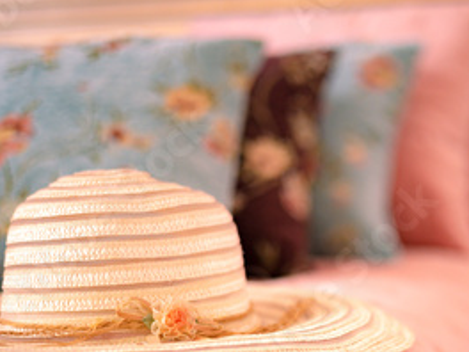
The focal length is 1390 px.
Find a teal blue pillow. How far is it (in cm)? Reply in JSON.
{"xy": [359, 150], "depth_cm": 231.8}
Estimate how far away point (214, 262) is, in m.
1.612
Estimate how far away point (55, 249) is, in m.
1.561
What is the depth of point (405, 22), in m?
2.575
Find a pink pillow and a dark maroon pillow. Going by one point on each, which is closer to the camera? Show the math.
Pink pillow: pixel (427, 104), depth ~ 246.2 cm
Dark maroon pillow: pixel (279, 164), depth ~ 218.7 cm
Comparison: 218.7 < 246.2
Closer to the camera: dark maroon pillow
